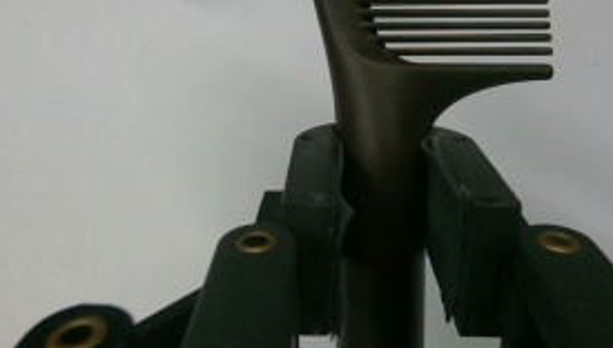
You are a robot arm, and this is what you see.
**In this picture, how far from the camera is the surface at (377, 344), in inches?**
3.3 in.

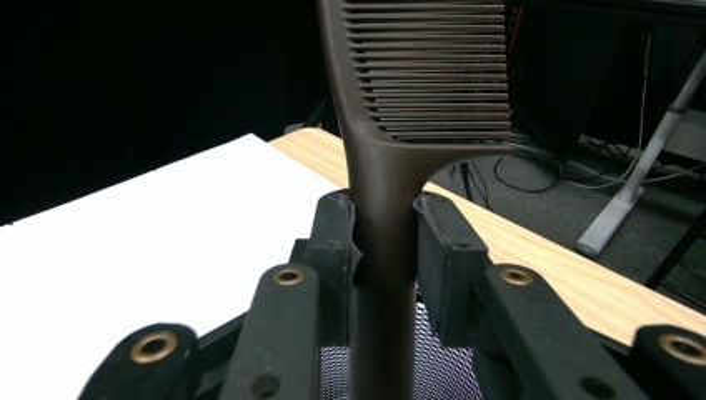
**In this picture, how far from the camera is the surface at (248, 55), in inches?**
40.6 in.

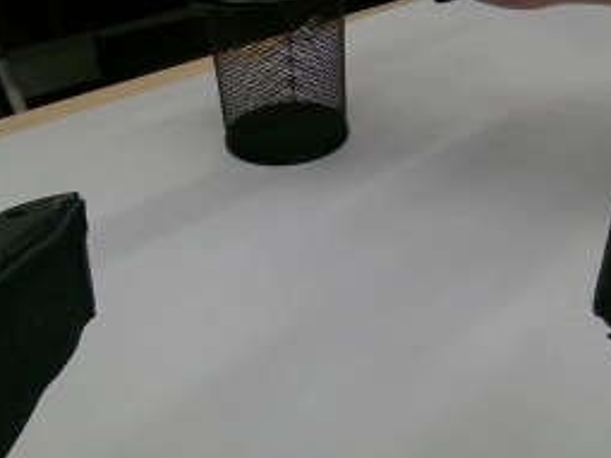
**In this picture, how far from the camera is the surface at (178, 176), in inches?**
12.5 in.

